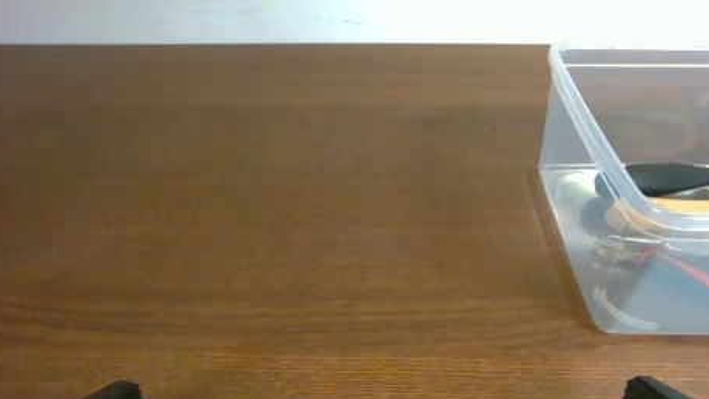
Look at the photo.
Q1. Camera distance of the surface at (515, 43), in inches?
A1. approx. 23.3 in

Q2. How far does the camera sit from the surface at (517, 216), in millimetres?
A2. approx. 350 mm

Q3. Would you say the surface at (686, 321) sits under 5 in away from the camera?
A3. no

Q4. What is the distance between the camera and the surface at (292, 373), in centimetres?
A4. approx. 26.2 cm

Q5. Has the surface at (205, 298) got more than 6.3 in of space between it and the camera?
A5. yes

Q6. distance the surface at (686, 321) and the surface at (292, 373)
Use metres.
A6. approx. 0.215 m

